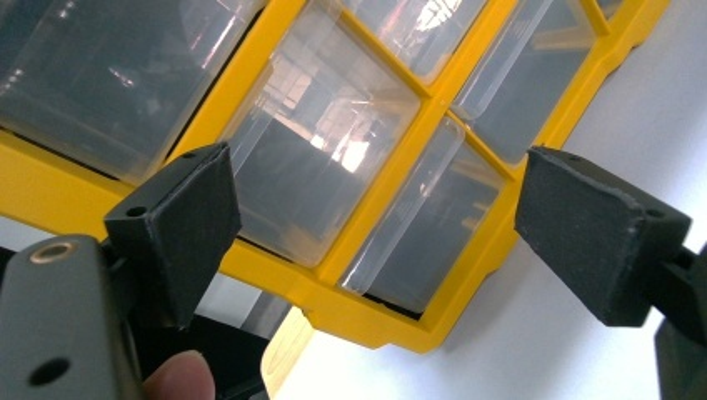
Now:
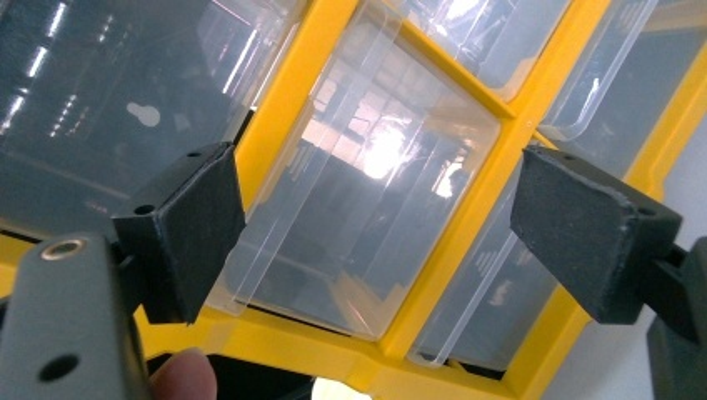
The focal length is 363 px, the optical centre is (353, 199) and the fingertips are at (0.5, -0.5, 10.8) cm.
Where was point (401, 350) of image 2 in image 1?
[332, 278]
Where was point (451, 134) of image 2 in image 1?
[381, 107]
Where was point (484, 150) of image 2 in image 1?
[406, 122]
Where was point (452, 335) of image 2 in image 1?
[374, 270]
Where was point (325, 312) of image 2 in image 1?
[273, 239]
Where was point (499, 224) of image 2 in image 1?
[415, 180]
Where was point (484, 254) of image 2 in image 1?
[402, 204]
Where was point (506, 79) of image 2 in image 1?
[428, 69]
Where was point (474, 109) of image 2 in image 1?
[402, 89]
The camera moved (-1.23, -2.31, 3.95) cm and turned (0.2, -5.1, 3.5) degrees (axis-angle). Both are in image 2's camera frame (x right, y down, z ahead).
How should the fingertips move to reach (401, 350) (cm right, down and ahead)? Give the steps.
Match in image 1: (332, 278)
Lens distortion: small
Without the rotation = (332, 278) rotated by (-0.2, 5.1, -3.5) degrees = (369, 279)
Disparity in y = 279 - 350 = -71 px
Pixels from centre = 279 - 199 = 80 px
Depth = (focal length * move down - pixels from centre * move ahead) / disparity = (363 * (-2.31) - 80 * 3.95) / (-71) = (-838.53 - 316) / (-71) = -1154.53 / (-71) = 16.3 cm
Right of the camera = (x - centre x) * depth / focal length = (401 - 353) * 16.3 / 363 = 2.2 cm
Down from the camera = (y - centre y) * depth / focal length = (350 - 199) * 16.3 / 363 = 6.8 cm
From the fingertips = (right, down, depth) - fingertips = (2.2, 6.8, 16.3) - (0.5, -0.5, 10.8) = (1.7, 7.3, 5.5) cm
Would the fingertips close on that exact spot? no
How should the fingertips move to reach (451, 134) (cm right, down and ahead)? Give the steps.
Match in image 1: (381, 107)
Lens distortion: small
Without the rotation = (381, 107) rotated by (-0.2, 5.1, -3.5) degrees = (408, 105)
Disparity in x = 408 - 451 = -43 px
Pixels from centre = 408 - 353 = 55 px
Depth = (focal length * move right - pixels from centre * move ahead) / disparity = (363 * (-1.23) - 55 * 3.95) / (-43) = (-446.49 - 217.25) / (-43) = -663.74 / (-43) = 15.4 cm
Right of the camera = (x - centre x) * depth / focal length = (451 - 353) * 15.4 / 363 = 4.2 cm
Down from the camera = (y - centre y) * depth / focal length = (134 - 199) * 15.4 / 363 = -2.8 cm
From the fingertips = (right, down, depth) - fingertips = (4.2, -2.8, 15.4) - (0.5, -0.5, 10.8) = (3.7, -2.3, 4.6) cm
Would the fingertips close on that exact spot? no
